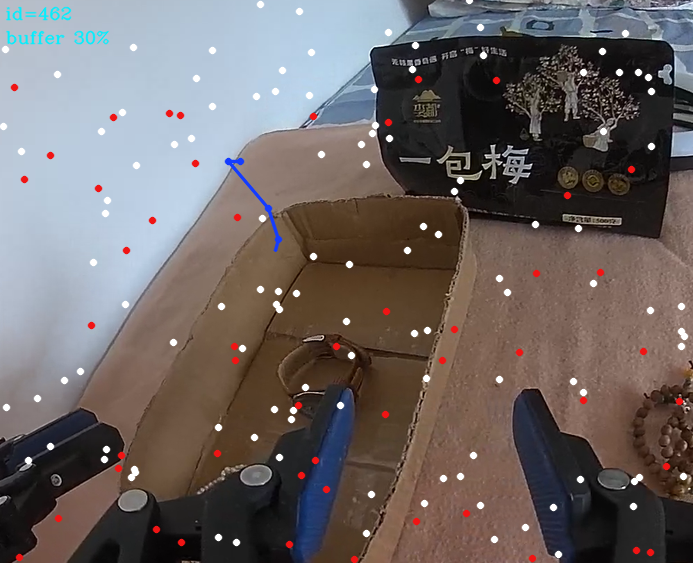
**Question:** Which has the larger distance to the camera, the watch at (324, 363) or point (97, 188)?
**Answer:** point (97, 188)

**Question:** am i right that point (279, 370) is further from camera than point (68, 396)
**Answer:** no

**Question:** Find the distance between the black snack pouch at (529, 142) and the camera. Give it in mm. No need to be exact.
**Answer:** 284 millimetres

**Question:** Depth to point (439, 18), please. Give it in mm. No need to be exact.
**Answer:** 926 millimetres

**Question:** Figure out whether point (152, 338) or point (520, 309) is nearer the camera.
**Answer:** point (520, 309)

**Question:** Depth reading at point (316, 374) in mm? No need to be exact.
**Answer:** 298 millimetres

